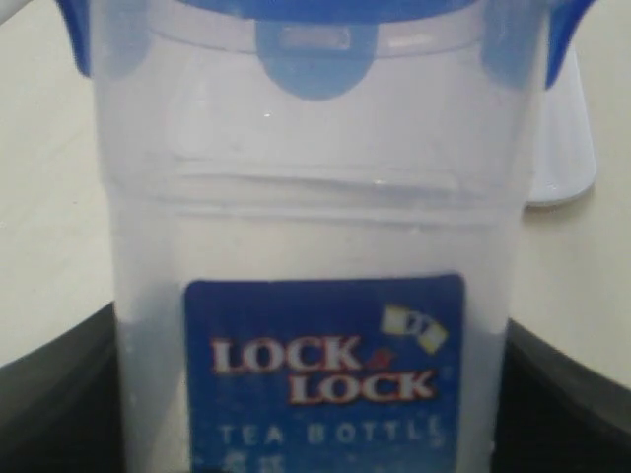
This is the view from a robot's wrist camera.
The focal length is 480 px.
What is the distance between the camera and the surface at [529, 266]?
209 millimetres
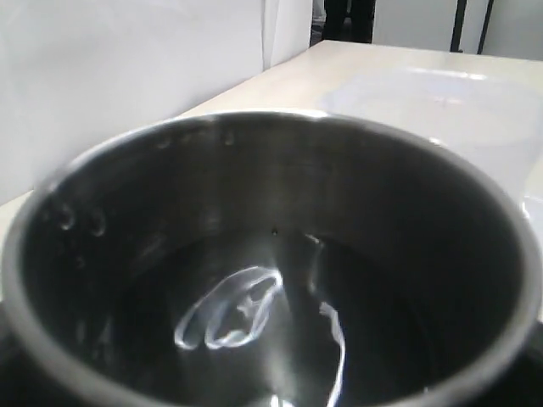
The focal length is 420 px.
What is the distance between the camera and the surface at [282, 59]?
846 millimetres
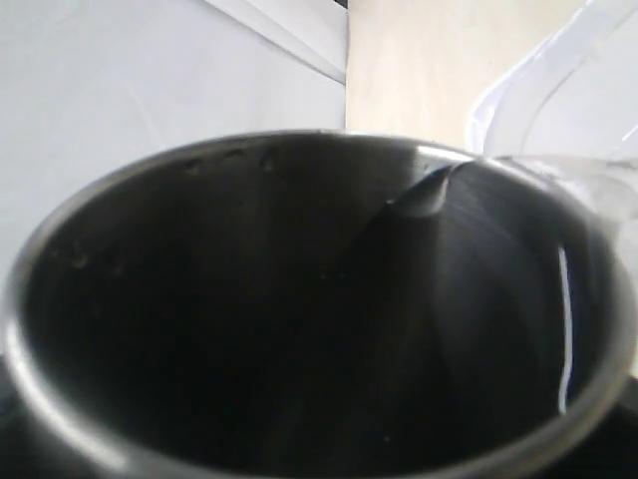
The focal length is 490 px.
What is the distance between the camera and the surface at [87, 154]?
485 millimetres
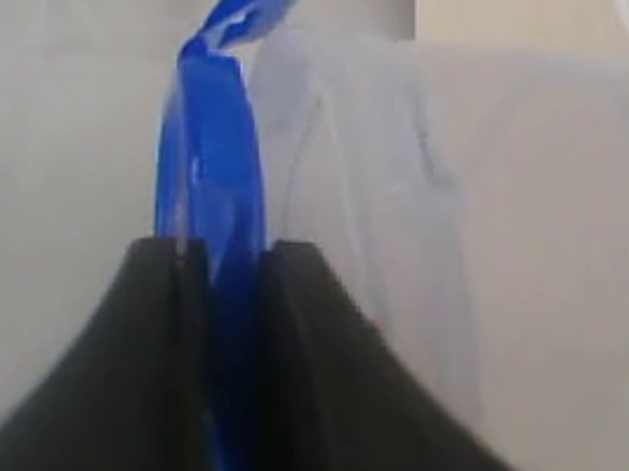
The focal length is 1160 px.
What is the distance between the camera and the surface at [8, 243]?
548 millimetres
